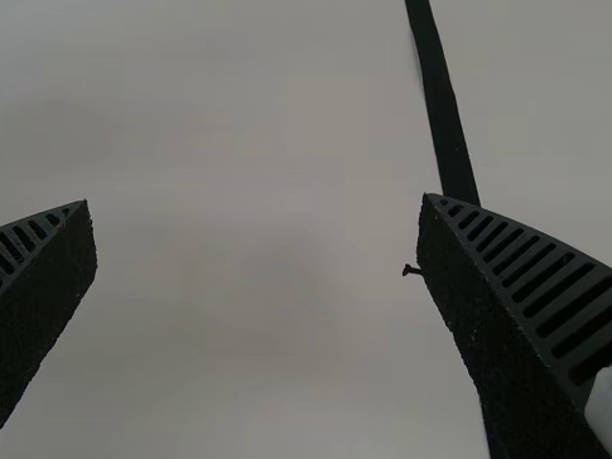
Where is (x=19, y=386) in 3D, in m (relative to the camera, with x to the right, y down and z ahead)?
(-0.052, 0.029, 0.088)

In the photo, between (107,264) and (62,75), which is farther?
(62,75)

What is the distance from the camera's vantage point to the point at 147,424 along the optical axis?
0.254 m

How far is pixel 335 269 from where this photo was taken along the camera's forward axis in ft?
1.016

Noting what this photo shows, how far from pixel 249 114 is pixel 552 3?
0.335 meters

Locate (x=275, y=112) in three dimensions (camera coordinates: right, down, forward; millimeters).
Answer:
(-24, -93, 392)

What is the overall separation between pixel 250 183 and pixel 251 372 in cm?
13.6

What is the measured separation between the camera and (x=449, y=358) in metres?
0.279

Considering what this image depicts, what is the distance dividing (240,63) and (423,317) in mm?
270

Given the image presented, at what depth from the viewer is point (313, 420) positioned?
0.257 m

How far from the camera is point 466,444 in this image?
0.253 metres

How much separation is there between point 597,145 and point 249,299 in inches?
11.27

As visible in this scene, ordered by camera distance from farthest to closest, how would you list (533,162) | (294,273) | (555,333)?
(533,162) > (294,273) > (555,333)

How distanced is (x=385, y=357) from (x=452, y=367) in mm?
36

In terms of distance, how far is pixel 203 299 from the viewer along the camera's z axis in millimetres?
296

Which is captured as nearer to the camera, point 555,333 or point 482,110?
point 555,333

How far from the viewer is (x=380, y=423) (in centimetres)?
25.8

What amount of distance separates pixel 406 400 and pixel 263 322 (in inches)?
3.51

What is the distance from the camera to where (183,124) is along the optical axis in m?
0.383

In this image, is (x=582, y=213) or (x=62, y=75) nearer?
(x=582, y=213)

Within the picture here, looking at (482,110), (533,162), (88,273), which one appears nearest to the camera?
(88,273)

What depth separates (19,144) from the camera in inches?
14.46

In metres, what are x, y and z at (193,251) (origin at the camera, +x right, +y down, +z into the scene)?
(-0.072, 0.014, 0.315)
